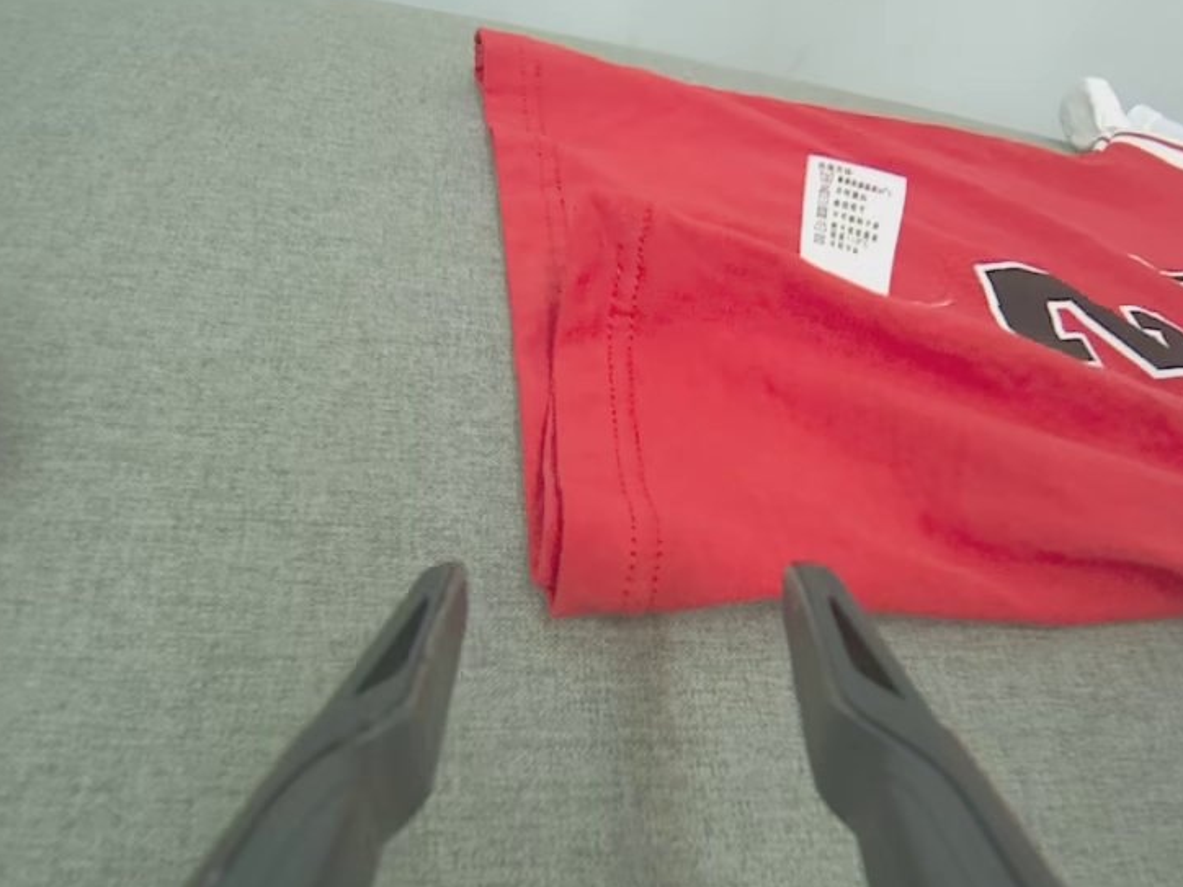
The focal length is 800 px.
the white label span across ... 2.3 cm
